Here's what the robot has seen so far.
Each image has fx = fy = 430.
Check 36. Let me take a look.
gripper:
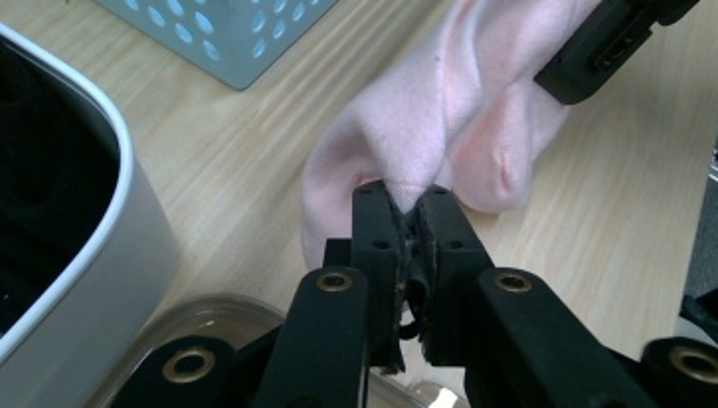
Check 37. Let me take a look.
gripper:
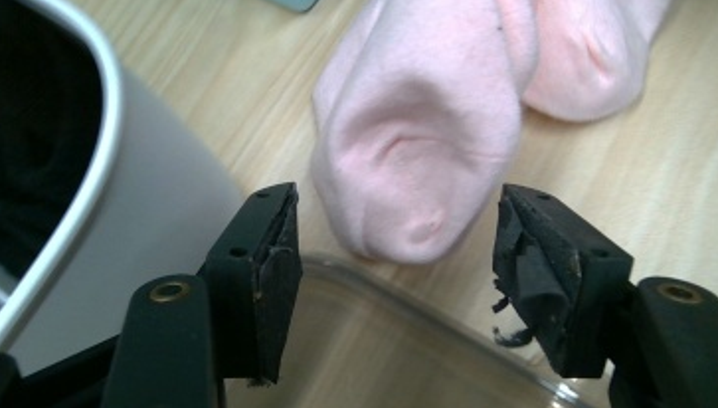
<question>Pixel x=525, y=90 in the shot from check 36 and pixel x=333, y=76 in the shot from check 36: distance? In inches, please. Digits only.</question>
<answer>3.9</answer>
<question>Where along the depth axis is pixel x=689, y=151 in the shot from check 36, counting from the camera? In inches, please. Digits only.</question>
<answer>9.6</answer>
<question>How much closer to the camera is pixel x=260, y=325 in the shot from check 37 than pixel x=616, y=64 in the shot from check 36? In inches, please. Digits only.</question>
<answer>4.0</answer>
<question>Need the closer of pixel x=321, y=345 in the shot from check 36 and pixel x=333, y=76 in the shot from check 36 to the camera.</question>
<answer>pixel x=321, y=345 in the shot from check 36</answer>
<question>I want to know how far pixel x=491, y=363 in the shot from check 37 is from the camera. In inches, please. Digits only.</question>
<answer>5.0</answer>
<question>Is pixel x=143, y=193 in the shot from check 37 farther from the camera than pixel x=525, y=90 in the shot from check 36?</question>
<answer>No</answer>
